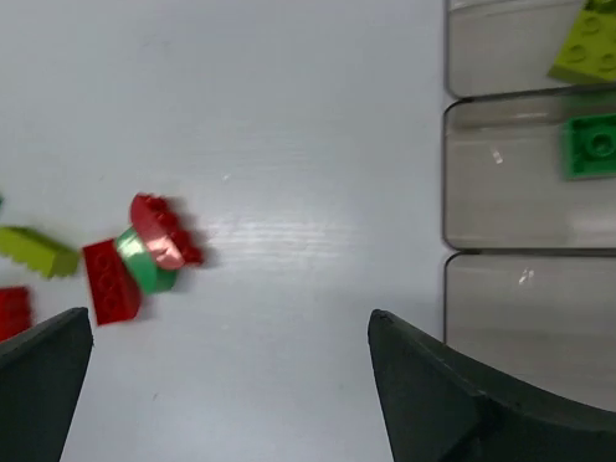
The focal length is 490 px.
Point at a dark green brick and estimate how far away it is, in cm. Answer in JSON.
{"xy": [599, 142], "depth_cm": 26.6}
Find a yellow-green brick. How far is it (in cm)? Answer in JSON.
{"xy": [596, 32], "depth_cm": 26.2}
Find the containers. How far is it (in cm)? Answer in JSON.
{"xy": [509, 186], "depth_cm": 29.6}
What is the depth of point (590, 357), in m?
0.282
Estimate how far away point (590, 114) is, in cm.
27.9
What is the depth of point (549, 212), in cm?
28.9
